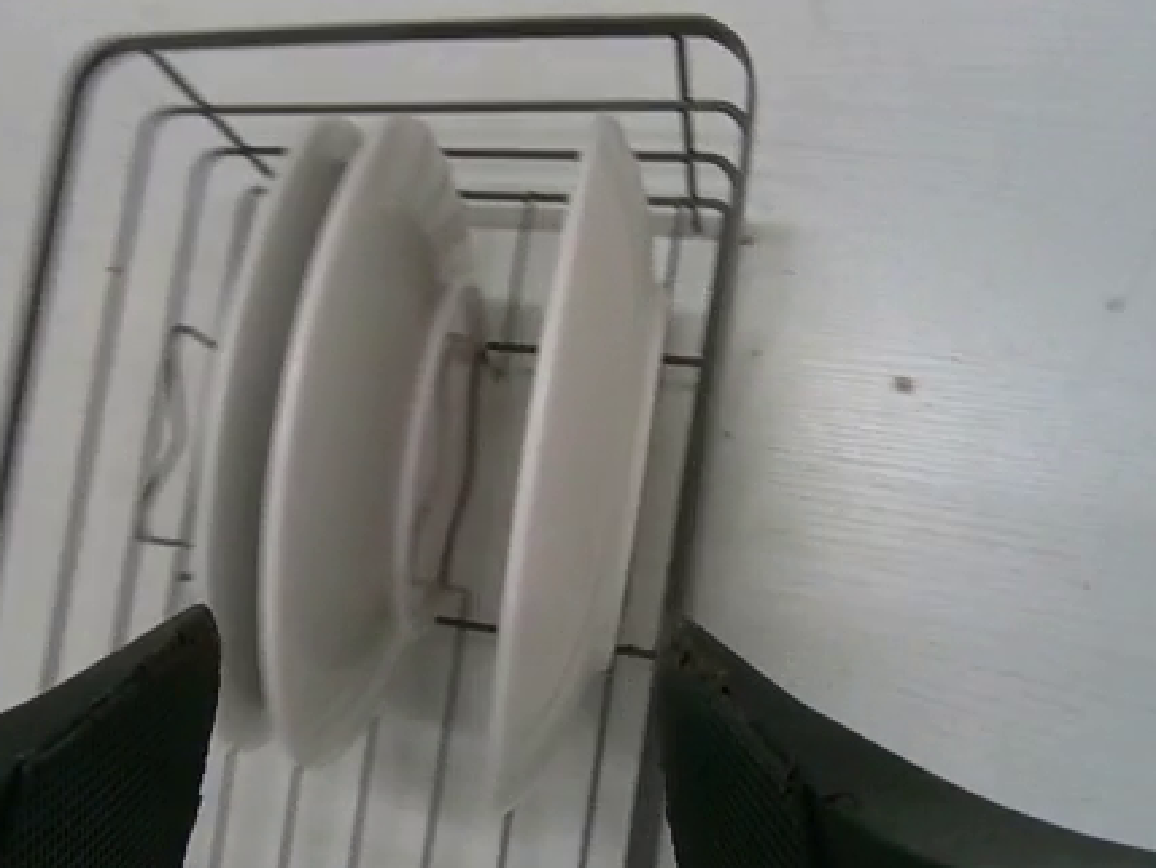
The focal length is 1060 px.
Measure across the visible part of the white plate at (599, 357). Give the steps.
Physical size: about 16.0 cm
Edges: (537, 769), (629, 150)
Size in the image = sqrt((629 - 537)^2 + (769 - 150)^2) = 626 px
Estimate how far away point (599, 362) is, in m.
0.24
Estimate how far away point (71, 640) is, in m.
0.50
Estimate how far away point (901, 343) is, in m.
0.39
